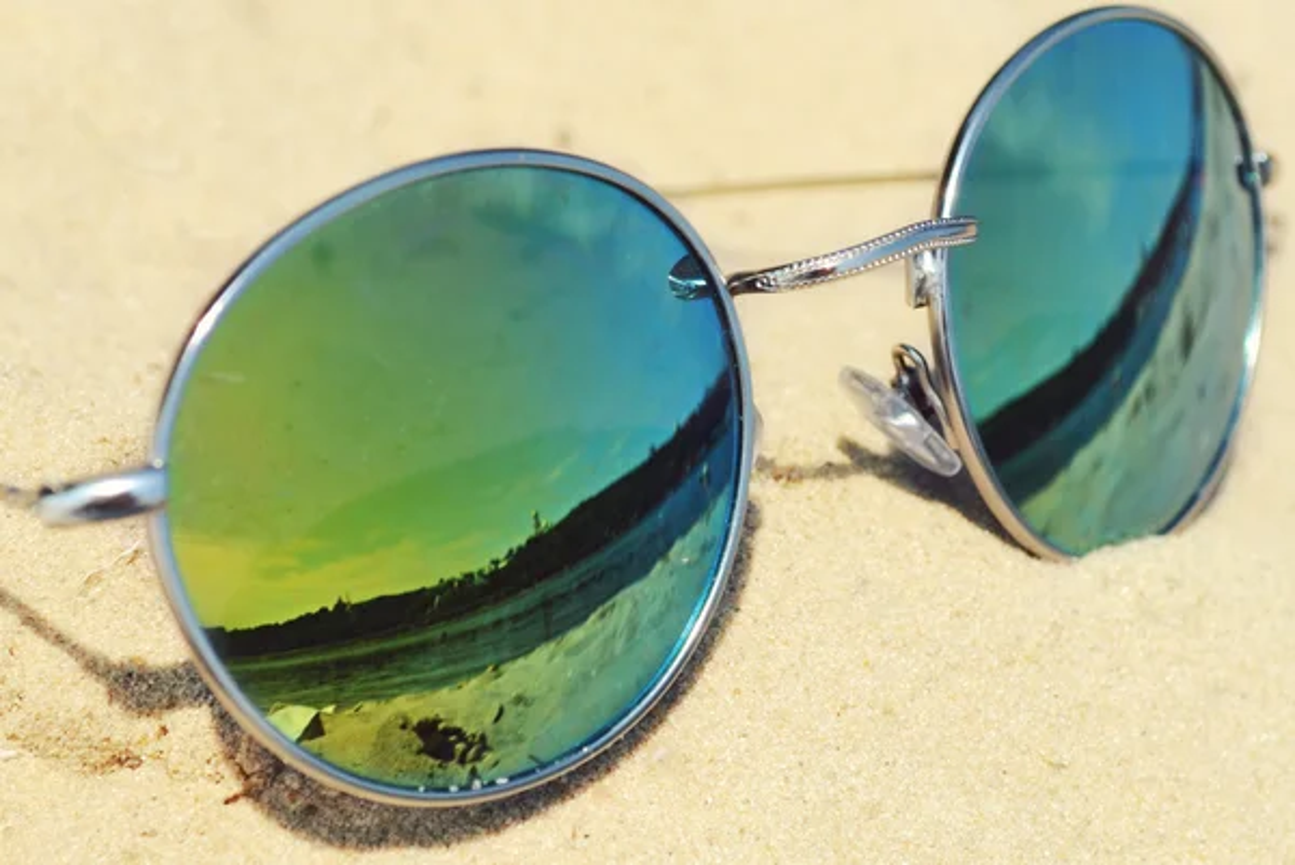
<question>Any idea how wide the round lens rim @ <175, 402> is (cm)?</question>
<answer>5.0</answer>
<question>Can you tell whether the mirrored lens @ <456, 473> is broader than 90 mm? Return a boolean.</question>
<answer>False</answer>
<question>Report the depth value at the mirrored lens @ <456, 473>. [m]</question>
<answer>0.174</answer>
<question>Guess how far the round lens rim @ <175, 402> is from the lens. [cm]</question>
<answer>15.8</answer>
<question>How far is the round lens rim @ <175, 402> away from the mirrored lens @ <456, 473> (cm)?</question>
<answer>2.6</answer>
